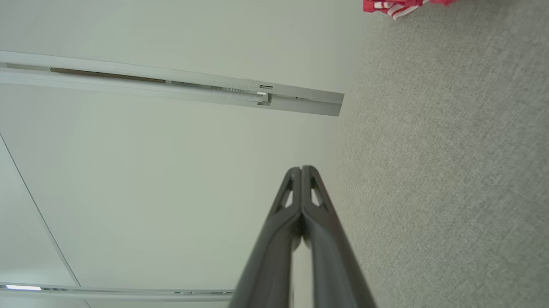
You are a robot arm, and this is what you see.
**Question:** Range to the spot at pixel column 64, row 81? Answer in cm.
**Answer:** 67.4 cm

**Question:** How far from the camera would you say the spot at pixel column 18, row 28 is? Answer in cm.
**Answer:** 60.7 cm

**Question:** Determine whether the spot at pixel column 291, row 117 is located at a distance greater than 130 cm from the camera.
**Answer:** nope

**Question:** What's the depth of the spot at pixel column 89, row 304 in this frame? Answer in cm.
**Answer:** 125.4 cm

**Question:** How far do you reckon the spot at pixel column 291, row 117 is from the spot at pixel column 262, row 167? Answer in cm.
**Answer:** 20.6 cm

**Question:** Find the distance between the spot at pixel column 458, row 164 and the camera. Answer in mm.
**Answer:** 157 mm

